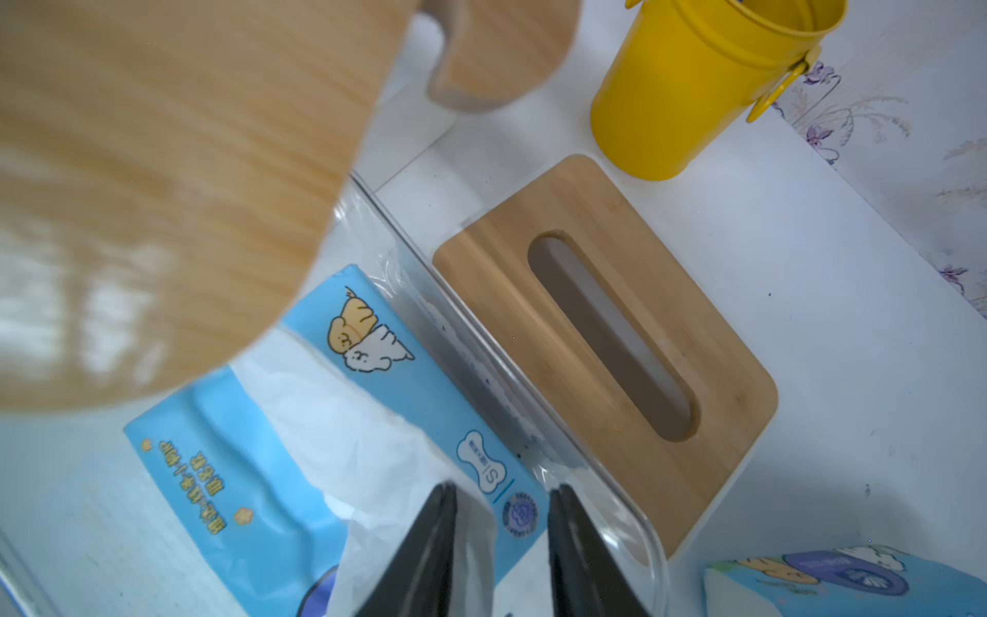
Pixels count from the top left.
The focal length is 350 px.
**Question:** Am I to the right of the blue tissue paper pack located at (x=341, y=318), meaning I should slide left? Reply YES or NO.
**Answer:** YES

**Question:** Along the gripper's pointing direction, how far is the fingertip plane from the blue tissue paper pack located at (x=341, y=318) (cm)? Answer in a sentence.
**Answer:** Looking down the gripper's axis, the fingertips are behind the blue tissue paper pack located at (x=341, y=318) by 6.1 centimeters.

